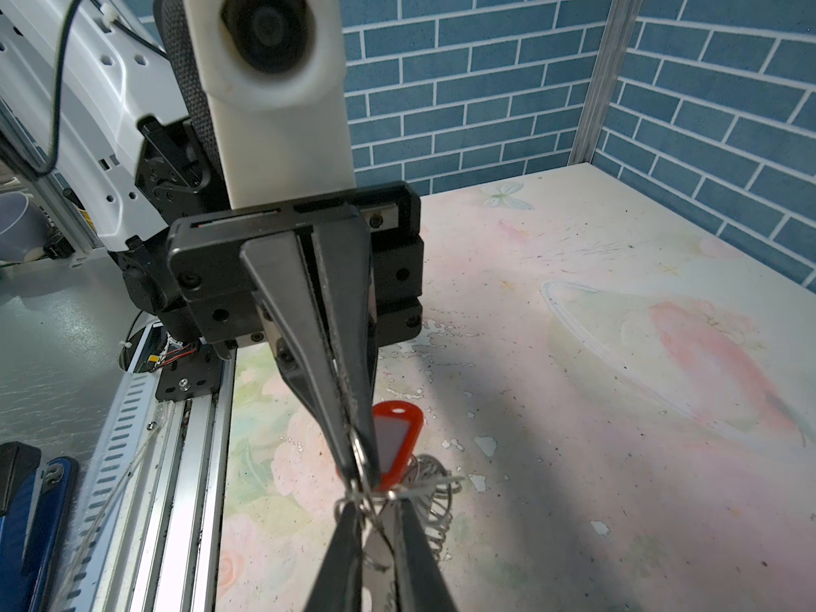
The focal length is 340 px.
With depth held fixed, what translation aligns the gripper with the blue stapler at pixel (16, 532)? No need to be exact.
In the wrist camera view, aligning the jaws with the blue stapler at pixel (16, 532) takes a move of 29 cm to the left and 18 cm down.
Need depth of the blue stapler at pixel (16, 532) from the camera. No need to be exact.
The camera's distance to the blue stapler at pixel (16, 532) comes out to 28 cm.
